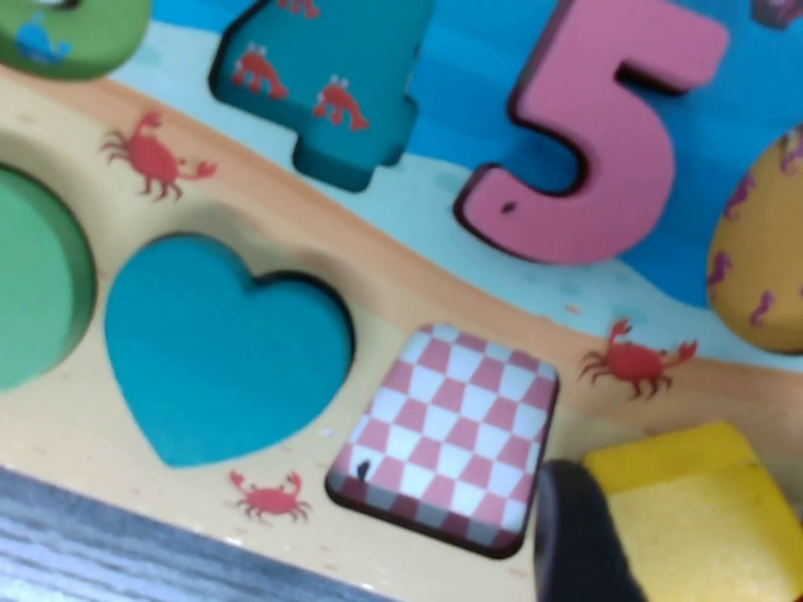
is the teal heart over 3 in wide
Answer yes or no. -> No
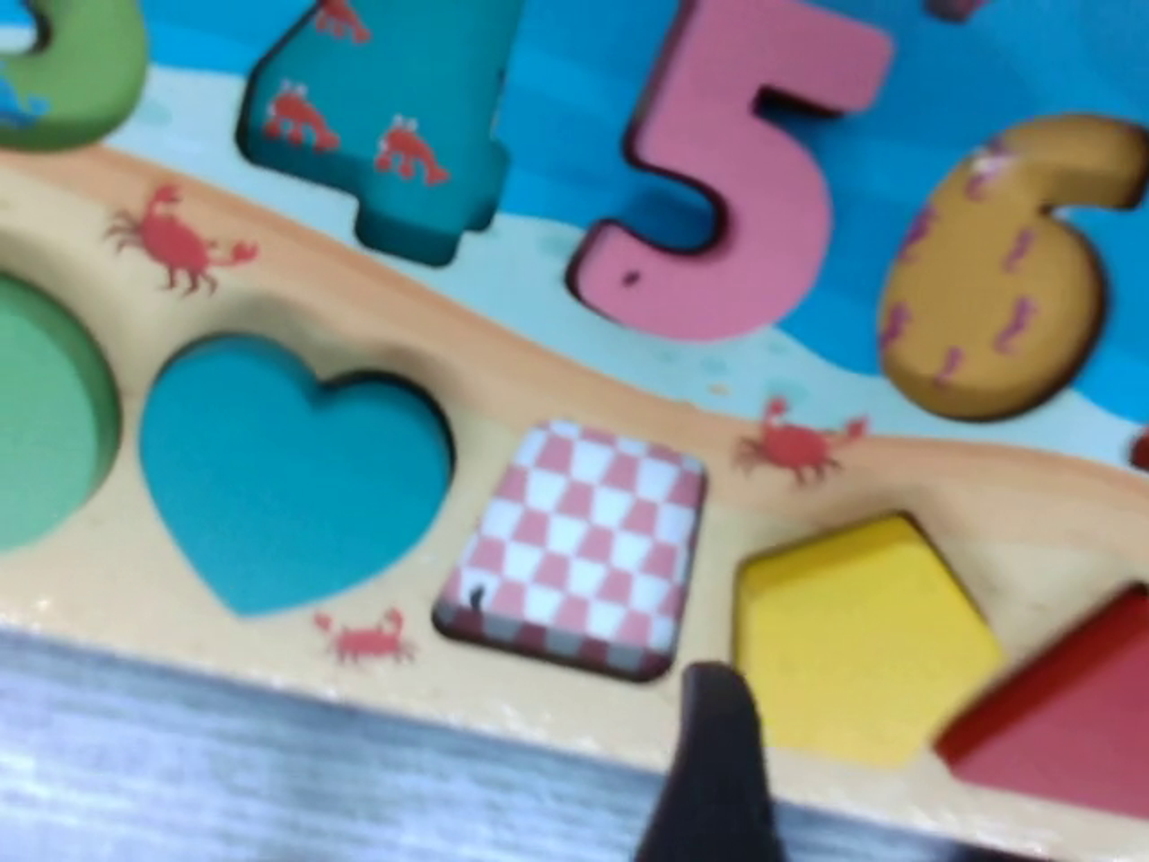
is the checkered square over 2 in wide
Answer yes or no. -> No
